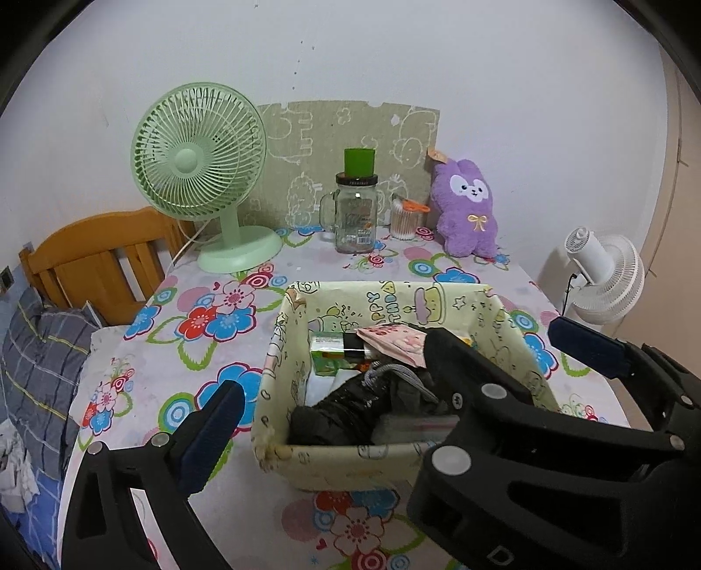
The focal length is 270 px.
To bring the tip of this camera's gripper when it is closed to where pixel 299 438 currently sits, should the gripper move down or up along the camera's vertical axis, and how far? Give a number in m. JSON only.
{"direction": "down", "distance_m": 0.050}

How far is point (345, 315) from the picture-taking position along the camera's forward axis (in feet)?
0.793

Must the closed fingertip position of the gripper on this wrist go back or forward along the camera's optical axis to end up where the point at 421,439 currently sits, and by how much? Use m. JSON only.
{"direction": "forward", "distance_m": 0.042}

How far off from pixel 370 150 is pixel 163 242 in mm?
545

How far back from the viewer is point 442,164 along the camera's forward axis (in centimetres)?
48.9

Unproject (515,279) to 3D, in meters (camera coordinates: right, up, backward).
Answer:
(0.304, 0.052, -0.442)

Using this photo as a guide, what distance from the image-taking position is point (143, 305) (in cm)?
63.4

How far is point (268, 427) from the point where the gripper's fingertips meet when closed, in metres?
0.057

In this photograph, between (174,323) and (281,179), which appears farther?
(281,179)

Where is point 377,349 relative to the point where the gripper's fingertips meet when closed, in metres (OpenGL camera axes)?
(0.019, 0.002, -0.076)

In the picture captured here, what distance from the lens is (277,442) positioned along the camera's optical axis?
13.6 cm

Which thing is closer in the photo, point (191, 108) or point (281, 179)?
point (191, 108)

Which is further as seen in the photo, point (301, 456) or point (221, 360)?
point (221, 360)

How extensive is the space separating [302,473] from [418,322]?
17.3cm

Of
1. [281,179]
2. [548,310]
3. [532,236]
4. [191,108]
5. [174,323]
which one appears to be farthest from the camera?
[532,236]

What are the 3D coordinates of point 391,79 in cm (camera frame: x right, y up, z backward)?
(7.7, 45.5, -39.4)

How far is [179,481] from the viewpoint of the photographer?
5.5 cm

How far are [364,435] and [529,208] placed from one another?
2.369 ft

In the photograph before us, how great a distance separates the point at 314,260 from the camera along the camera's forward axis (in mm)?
467

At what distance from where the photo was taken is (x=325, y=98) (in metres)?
0.416

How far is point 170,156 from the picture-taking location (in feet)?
0.848

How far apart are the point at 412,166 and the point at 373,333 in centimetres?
46.1

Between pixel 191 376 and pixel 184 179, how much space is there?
0.852 ft

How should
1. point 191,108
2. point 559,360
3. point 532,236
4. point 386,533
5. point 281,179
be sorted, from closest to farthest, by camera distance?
point 386,533
point 191,108
point 559,360
point 281,179
point 532,236

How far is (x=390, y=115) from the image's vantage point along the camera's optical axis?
0.448 m

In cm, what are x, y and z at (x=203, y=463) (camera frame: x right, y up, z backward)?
(-5.0, -5.2, -6.8)

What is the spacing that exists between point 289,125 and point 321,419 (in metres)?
0.534
